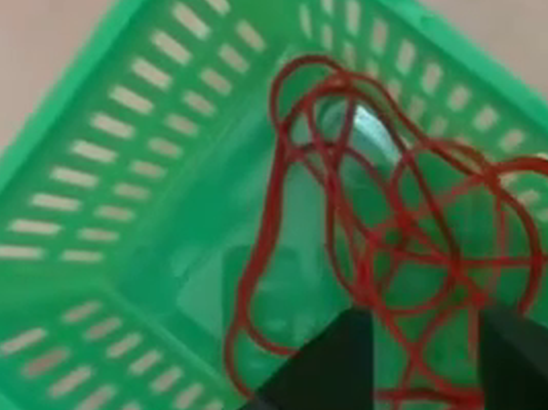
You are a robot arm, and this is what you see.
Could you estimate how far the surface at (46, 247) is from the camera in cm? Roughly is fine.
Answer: 15 cm
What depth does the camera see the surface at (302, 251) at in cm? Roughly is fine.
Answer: 18 cm
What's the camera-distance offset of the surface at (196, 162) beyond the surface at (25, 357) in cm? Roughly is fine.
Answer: 3 cm
